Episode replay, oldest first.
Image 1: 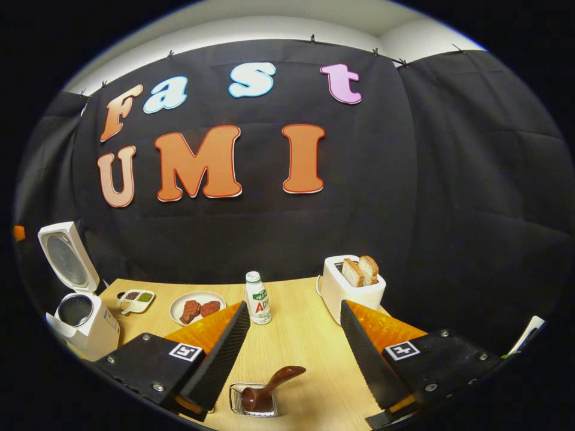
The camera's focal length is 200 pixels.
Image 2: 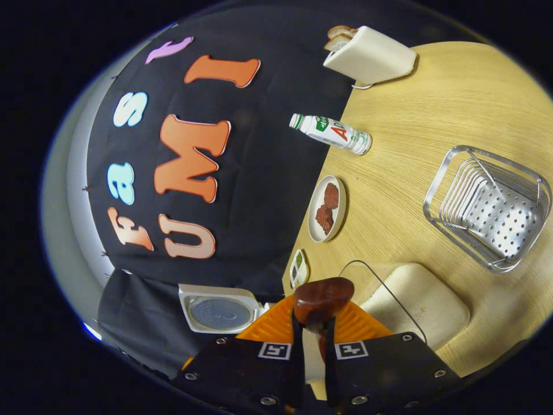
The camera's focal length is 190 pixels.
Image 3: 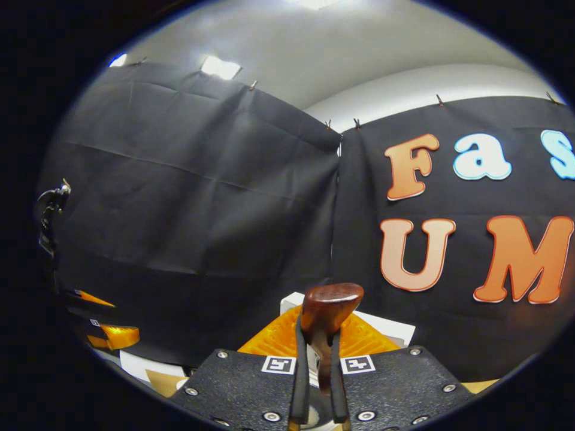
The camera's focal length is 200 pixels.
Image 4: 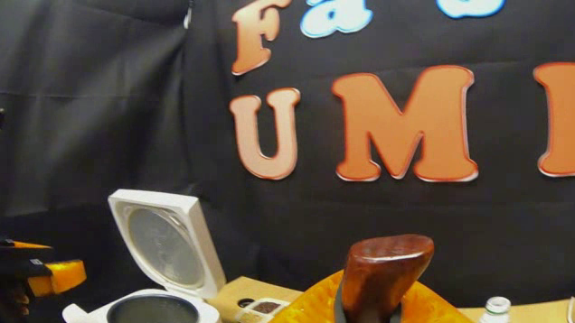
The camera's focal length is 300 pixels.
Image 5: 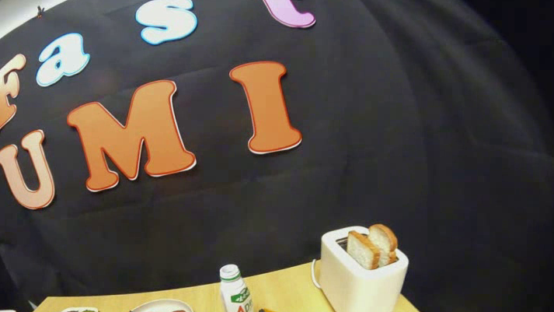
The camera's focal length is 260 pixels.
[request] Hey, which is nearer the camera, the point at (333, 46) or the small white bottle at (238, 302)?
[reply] small white bottle at (238, 302)
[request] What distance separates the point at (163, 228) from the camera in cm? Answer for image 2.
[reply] 84.3
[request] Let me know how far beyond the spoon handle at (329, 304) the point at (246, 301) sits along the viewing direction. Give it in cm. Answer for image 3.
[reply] 80.7
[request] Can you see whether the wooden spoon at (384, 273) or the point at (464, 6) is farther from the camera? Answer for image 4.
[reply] point at (464, 6)
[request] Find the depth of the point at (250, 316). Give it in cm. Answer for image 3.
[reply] 89.0
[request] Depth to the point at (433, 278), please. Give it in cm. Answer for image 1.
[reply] 65.9
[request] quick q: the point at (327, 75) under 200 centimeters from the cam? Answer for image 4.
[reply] Yes
